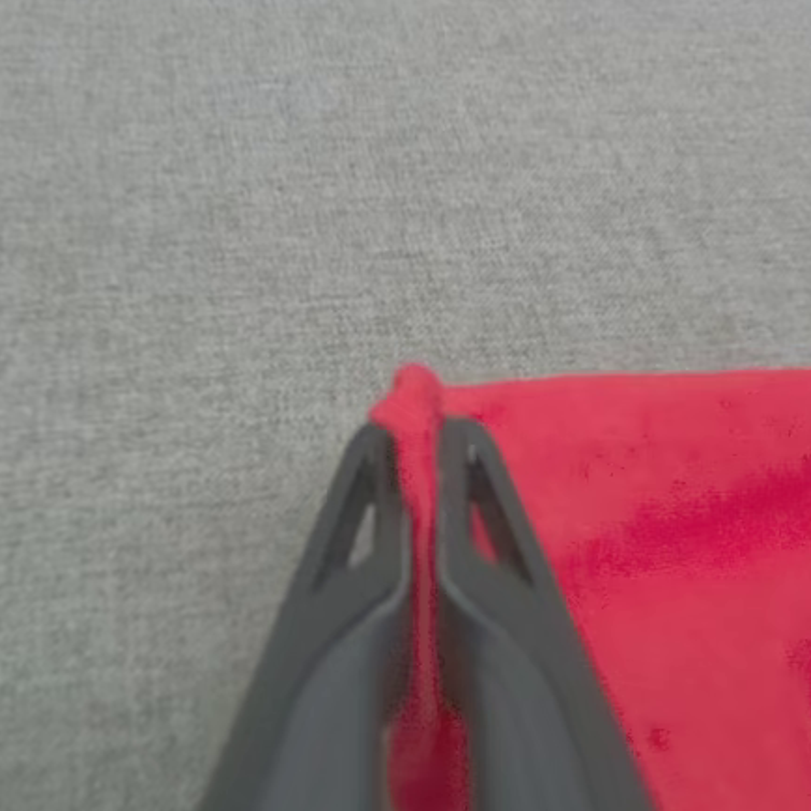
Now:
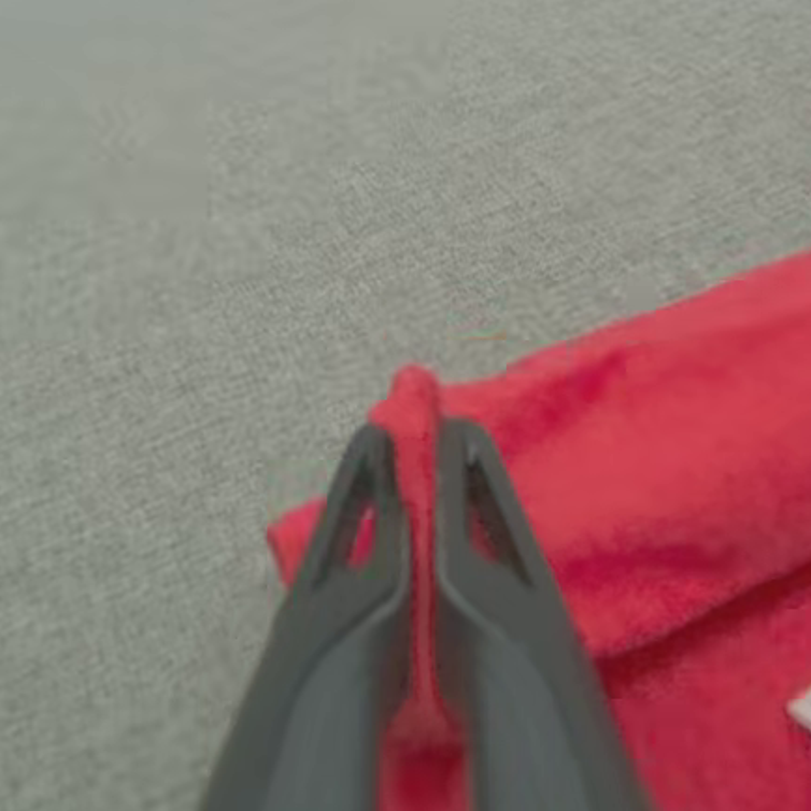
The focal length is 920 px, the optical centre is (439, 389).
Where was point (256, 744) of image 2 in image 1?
on the gripper
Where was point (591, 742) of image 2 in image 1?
on the gripper
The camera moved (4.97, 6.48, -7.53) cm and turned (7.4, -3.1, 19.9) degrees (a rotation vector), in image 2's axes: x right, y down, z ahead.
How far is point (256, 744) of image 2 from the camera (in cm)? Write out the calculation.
In image 1: it moves with the camera, so can't triangulate
Depth ~ 6.6 cm
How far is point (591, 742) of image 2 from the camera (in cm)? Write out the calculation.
In image 1: it moves with the camera, so can't triangulate
Depth ~ 6.5 cm
